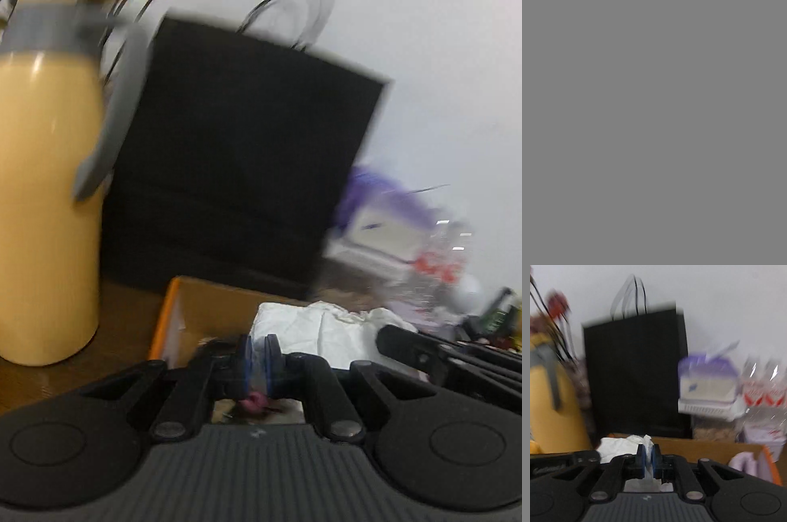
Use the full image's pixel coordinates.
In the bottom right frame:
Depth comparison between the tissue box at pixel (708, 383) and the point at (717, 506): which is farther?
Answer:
the tissue box at pixel (708, 383)
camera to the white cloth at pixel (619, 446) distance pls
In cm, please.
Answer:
15.6 centimeters
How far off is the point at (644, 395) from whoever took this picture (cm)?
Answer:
35.3 centimeters
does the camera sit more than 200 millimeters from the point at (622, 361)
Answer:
yes
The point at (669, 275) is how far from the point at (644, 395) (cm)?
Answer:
31.8 centimeters
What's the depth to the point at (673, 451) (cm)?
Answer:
30.6 centimeters
